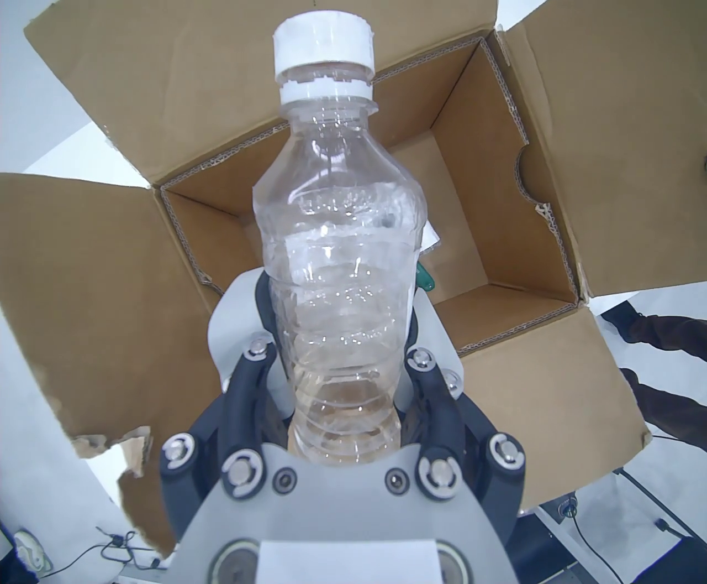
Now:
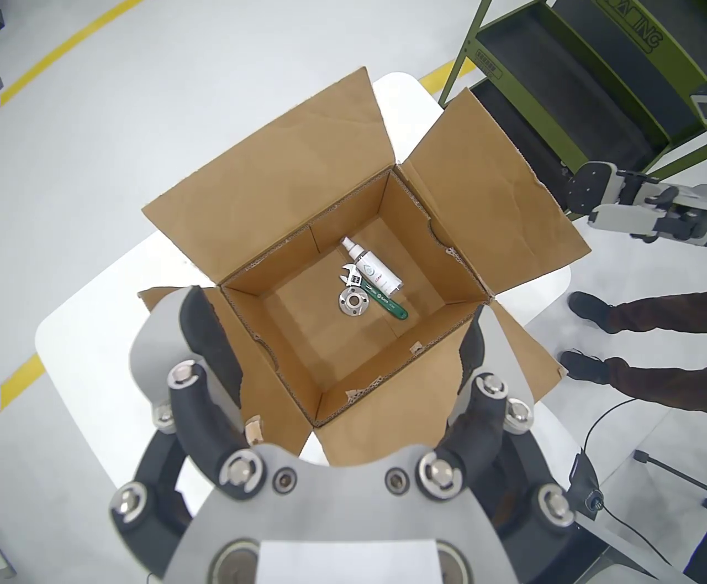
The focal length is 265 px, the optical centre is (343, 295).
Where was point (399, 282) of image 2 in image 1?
[436, 239]
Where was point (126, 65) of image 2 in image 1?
out of view
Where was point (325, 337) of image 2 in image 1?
hidden
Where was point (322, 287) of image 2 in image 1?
hidden
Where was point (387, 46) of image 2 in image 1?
out of view
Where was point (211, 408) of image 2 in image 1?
on the gripper
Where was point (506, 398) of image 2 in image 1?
on the gripper
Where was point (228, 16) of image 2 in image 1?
out of view
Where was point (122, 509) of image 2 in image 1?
on the gripper
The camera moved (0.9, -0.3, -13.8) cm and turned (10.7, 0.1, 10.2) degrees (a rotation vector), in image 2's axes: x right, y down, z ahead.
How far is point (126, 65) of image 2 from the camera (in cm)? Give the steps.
Same point in image 1: out of view, so can't triangulate
Depth ≈ 126.6 cm
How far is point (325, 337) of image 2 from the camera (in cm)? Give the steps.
Same point in image 1: hidden, so can't triangulate
Depth ≈ 51.2 cm
